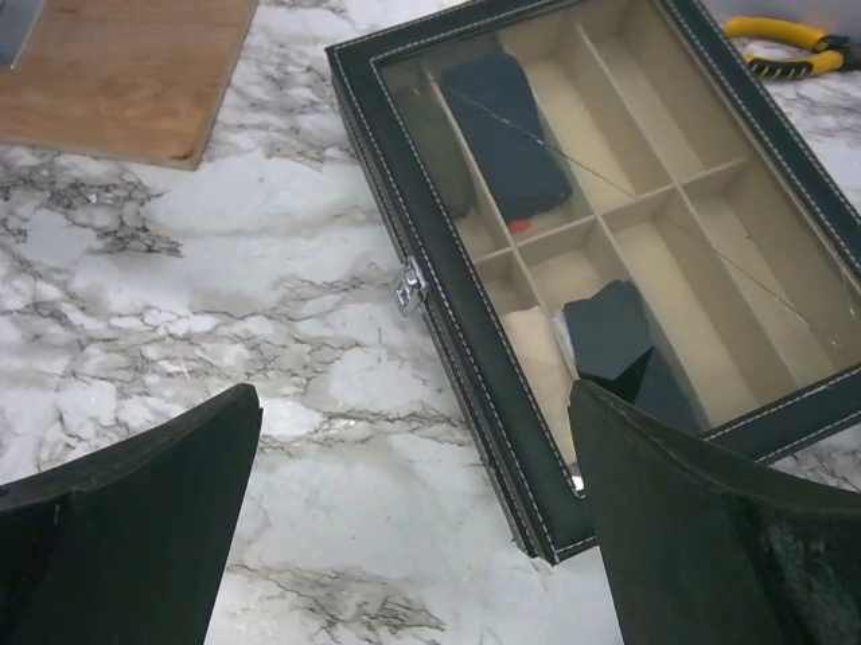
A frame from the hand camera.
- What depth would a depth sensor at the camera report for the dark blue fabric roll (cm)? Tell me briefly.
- About 35.7 cm from the camera.
